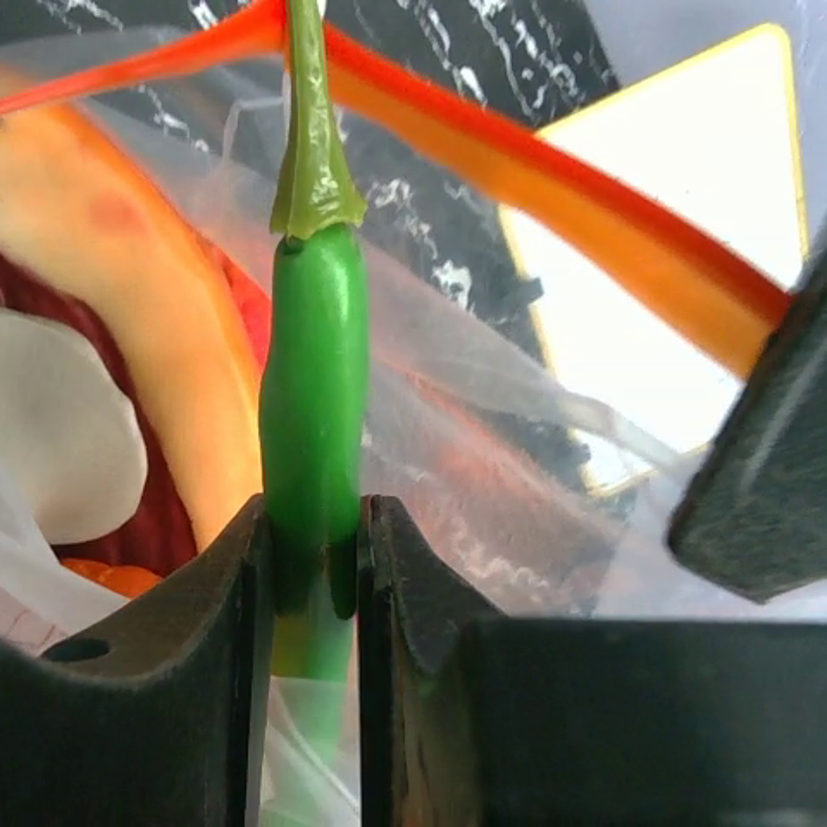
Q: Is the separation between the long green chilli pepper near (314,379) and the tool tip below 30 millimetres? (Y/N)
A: N.
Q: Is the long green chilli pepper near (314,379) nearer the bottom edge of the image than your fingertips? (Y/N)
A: N.
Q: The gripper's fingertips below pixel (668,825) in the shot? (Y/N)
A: N.
